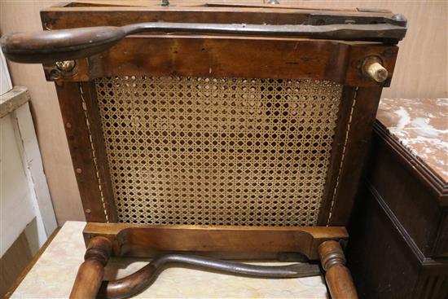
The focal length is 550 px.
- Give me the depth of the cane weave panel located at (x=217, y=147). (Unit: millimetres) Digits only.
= 905
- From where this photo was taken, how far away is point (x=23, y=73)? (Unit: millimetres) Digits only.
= 1113
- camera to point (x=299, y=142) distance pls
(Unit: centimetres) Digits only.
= 90.4
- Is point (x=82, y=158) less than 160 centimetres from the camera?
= yes
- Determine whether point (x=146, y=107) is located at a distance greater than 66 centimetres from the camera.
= yes
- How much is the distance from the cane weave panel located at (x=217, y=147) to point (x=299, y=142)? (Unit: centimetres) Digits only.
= 13.4
